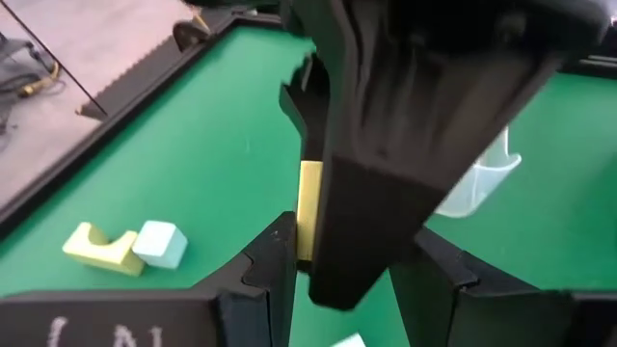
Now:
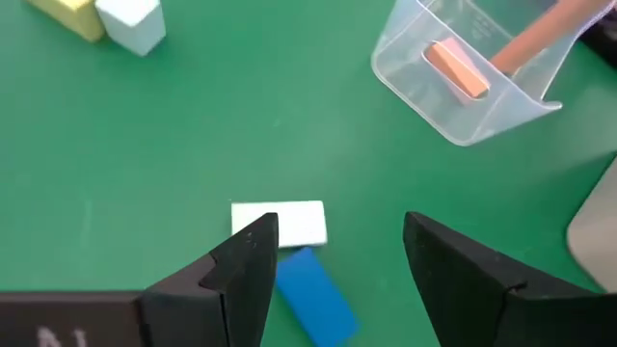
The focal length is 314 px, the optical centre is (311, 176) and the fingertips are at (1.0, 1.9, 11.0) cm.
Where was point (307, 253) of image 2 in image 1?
out of view
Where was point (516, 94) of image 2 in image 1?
[484, 170]
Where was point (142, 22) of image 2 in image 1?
[168, 247]
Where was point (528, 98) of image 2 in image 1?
[493, 169]
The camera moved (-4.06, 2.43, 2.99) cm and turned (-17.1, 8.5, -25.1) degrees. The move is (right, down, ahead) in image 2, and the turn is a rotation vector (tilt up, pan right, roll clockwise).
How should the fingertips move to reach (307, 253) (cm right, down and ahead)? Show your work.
Match in image 1: out of view, so can't triangulate
Depth by eye ≈ 19.6 cm
Right of the camera = (x − centre x) × depth / focal length = (307 − 311) × 19.6 / 314 = -0.2 cm
Down from the camera = (y − centre y) × depth / focal length = (253 − 176) × 19.6 / 314 = 4.8 cm
From the fingertips = (right, down, depth) − fingertips = (-0.2, 4.8, 19.6) − (1.0, 1.9, 11.0) = (-1.2, 2.9, 8.6) cm
Between the fingers? no
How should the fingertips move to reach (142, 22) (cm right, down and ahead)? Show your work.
Match in image 1: (168, 247)
Lens distortion: small
Without the rotation = (168, 247) rotated by (17.1, -8.5, 25.1) degrees = (109, 72)
Disparity in y = 72 − 22 = 50 px
Pixels from centre = 72 − 176 = -104 px
Depth = (focal length × move down − pixels from centre × move ahead) / disparity = (314 × 2.43 − (-104) × 2.99) / 50 = (763.02 − (-310.96)) / 50 = 1073.98 / 50 = 21.5 cm
Right of the camera ≈ -11.8 cm
Down from the camera ≈ -10.8 cm
From the fingertips = (right, down, depth) − fingertips = (-11.8, -10.8, 21.5) − (1.0, 1.9, 11.0) = (-12.8, -12.7, 10.5) cm
Between the fingers? no
